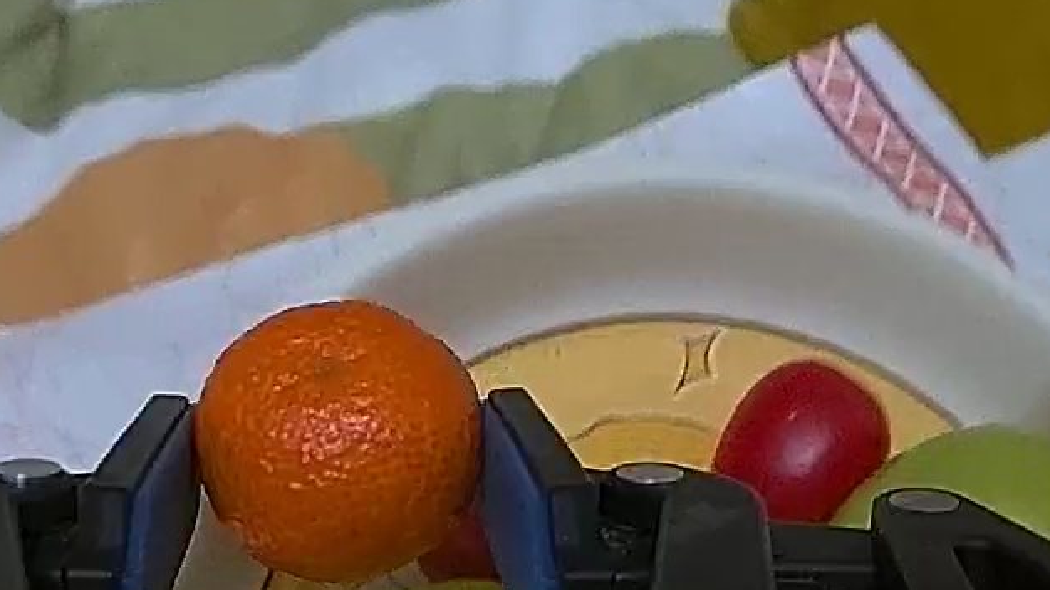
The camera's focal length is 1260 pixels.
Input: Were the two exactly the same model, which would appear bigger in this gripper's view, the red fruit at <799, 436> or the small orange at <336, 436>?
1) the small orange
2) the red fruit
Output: 1
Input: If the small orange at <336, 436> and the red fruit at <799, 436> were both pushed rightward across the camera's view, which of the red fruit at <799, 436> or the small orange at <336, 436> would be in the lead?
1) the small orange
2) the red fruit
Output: 2
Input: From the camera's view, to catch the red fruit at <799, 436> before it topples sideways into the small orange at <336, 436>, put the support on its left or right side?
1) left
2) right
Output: 1
